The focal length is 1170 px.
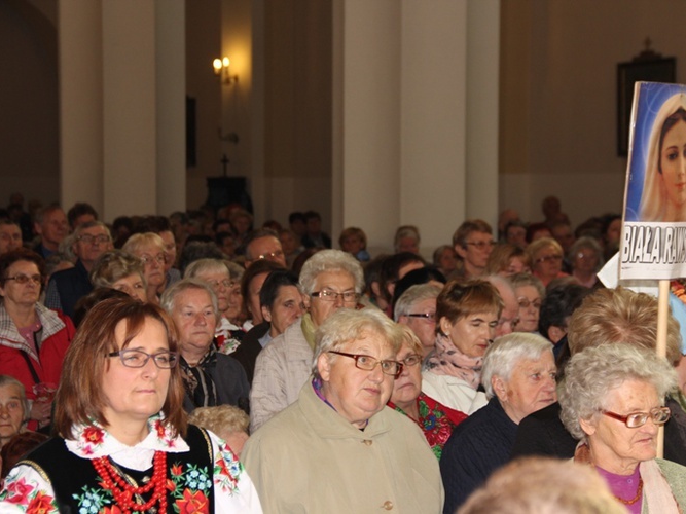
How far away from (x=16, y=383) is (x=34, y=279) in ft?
3.97

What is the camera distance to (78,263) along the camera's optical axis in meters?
8.22

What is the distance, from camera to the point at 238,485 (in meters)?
3.33

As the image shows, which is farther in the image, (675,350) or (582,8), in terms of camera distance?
(582,8)

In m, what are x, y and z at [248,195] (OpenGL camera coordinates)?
(-1.88, 1.22, -23.26)

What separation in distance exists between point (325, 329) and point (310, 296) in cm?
161

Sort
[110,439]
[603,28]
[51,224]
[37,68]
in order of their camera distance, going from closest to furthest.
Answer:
[110,439], [51,224], [603,28], [37,68]

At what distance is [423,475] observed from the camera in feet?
13.7

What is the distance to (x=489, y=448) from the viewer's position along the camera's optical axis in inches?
175

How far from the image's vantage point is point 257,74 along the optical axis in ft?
72.9

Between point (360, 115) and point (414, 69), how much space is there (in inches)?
26.5

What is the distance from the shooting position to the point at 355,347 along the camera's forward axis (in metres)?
4.08

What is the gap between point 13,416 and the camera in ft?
17.9

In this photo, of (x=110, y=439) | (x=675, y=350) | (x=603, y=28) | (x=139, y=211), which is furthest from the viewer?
(x=603, y=28)

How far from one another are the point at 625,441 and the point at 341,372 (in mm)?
1012

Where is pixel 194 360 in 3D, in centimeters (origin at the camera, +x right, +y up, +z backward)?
(-71, -49, -559)

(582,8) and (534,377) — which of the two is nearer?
(534,377)

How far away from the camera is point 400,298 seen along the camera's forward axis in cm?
638

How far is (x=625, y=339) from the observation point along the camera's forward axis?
4391mm

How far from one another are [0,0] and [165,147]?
11665 mm

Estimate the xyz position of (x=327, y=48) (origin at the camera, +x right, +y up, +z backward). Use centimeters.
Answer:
(-28, 380, -2131)

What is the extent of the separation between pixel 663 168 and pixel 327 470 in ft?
6.28
